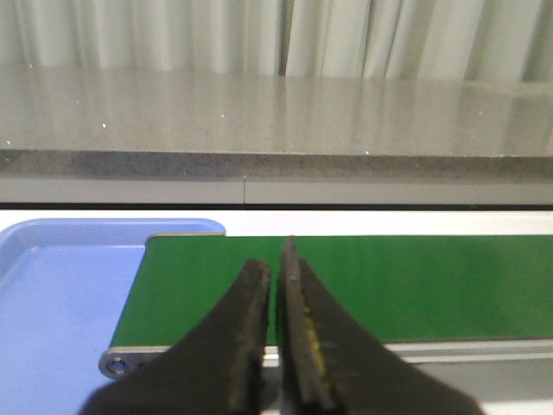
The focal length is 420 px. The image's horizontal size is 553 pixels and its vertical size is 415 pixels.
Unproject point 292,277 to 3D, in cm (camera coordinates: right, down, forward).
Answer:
(0.4, 2.2, 10.3)

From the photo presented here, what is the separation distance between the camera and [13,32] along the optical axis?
107.4 centimetres

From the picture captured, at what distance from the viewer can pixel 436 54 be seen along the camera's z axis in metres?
1.173

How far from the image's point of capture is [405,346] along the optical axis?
0.329 metres

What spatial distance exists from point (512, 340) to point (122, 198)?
1.684ft

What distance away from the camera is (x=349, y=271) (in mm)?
404

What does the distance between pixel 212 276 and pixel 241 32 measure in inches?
34.78

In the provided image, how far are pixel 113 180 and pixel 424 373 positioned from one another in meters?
0.599

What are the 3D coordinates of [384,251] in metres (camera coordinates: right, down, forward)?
(0.111, 0.065, 0.439)

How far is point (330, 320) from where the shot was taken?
83 mm

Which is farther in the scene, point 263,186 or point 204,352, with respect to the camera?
point 263,186

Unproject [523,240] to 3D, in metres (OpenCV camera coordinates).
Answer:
(0.265, 0.057, 0.461)

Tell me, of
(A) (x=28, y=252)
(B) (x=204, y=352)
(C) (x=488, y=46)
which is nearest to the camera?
(B) (x=204, y=352)

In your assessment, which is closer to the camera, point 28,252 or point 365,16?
point 28,252

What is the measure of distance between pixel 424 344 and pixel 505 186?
414mm

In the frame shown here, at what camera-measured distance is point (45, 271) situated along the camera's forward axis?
490 mm

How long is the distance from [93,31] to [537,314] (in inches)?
43.94

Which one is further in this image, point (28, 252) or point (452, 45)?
point (452, 45)

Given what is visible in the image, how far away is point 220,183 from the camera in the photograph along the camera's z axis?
624 millimetres

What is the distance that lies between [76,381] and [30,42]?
1.002 m

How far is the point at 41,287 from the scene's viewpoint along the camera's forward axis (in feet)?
1.529

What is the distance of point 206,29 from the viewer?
1100mm

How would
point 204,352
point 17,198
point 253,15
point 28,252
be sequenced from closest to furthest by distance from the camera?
point 204,352
point 28,252
point 17,198
point 253,15
